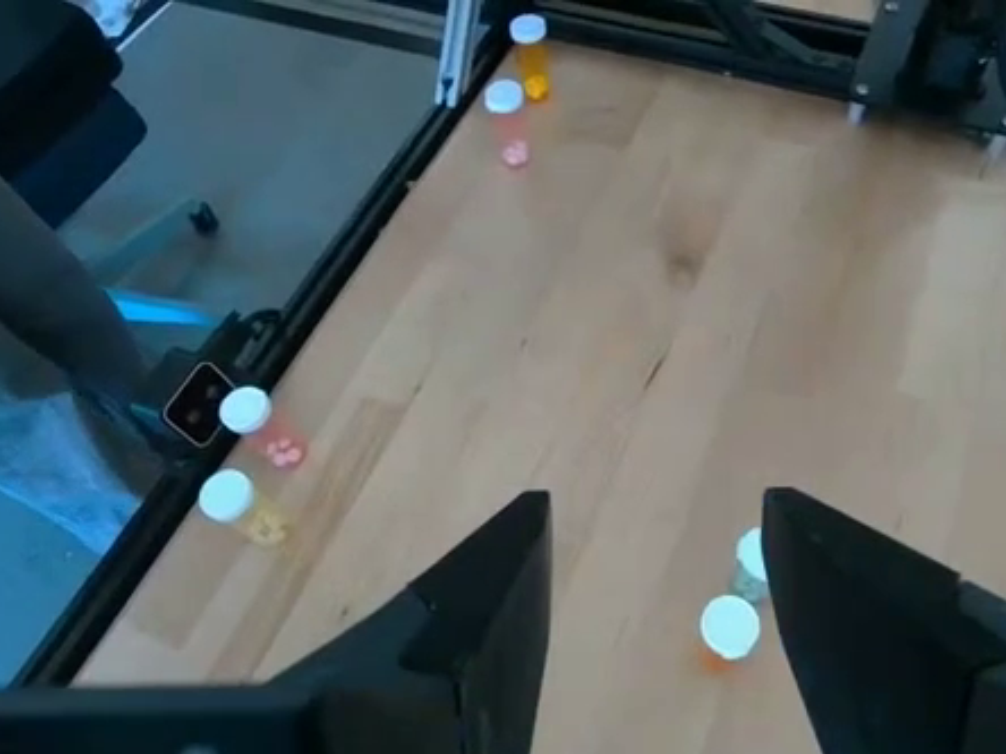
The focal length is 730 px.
The white cap at (730, 619): how wide? Measure in millimetres.
26
Which one is closer to the lens, the pink bottle at (248, 417) or the white cap at (730, 619), in this image?
white cap
